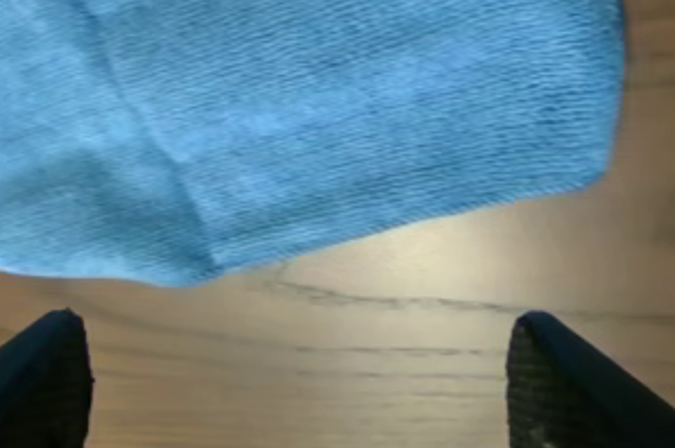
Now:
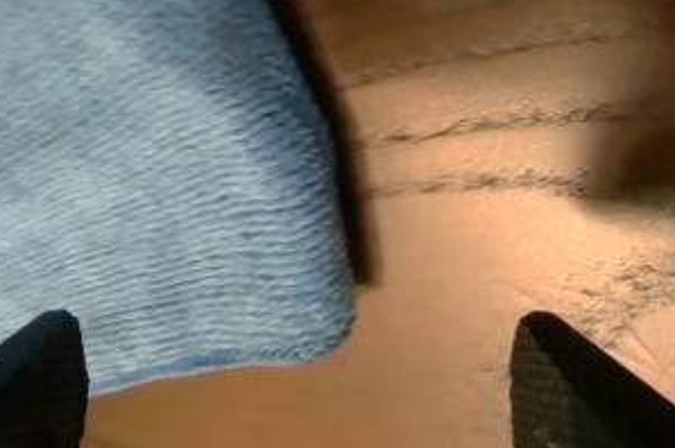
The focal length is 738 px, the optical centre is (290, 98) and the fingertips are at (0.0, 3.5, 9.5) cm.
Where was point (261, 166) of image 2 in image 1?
[590, 63]
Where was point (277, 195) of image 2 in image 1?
[594, 81]
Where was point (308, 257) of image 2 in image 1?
[605, 120]
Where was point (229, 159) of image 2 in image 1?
[556, 59]
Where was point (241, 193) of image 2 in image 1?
[555, 81]
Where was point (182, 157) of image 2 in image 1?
[506, 58]
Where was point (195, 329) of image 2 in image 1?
[469, 180]
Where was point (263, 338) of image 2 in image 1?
[547, 177]
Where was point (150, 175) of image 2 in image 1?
[466, 71]
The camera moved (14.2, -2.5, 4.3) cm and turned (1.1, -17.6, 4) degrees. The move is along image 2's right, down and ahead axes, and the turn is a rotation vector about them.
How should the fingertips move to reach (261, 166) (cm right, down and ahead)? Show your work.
In image 1: (590, 63)
Lens distortion: small
With the camera's turn undone = (590, 63) rotated by (-1.1, 17.6, -4) degrees = (899, 38)
Parallax in x = 899 − 261 = 638 px
Pixels from centre = 899 − 290 = 609 px
Depth = (focal length × move right − pixels from centre × move ahead) / parallax = (738 × 14.2 − 609 × 4.3) / 638 = (10479.6 − 2618.7) / 638 = 7860.9 / 638 = 12.3 cm
Right of the camera = (x − centre x) × depth / focal length = (261 − 290) × 12.3 / 738 = -0.5 cm
Down from the camera = (y − centre y) × depth / focal length = (166 − 98) × 12.3 / 738 = 1.1 cm
Offset = (right, down, depth) − fingertips = (-0.5, 1.1, 12.3) − (0.0, 3.5, 9.5) = (-0.5, -2.4, 2.8) cm
Between the fingers? no
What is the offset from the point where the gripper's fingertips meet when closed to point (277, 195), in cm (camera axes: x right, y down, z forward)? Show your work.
In image 1: (594, 81)
Lens distortion: small
With the camera's turn undone = (594, 81) rotated by (-1.1, 17.6, -4) degrees = (906, 59)
Parallax in x = 906 − 277 = 629 px
Pixels from centre = 906 − 290 = 616 px
Depth = (focal length × move right − pixels from centre × move ahead) / parallax = (738 × 14.2 − 616 × 4.3) / 629 = (10479.6 − 2648.8) / 629 = 7830.8 / 629 = 12.4 cm
Right of the camera = (x − centre x) × depth / focal length = (277 − 290) × 12.4 / 738 = -0.2 cm
Down from the camera = (y − centre y) × depth / focal length = (195 − 98) × 12.4 / 738 = 1.6 cm
Offset = (right, down, depth) − fingertips = (-0.2, 1.6, 12.4) − (0.0, 3.5, 9.5) = (-0.2, -1.9, 2.9) cm
Between the fingers? no
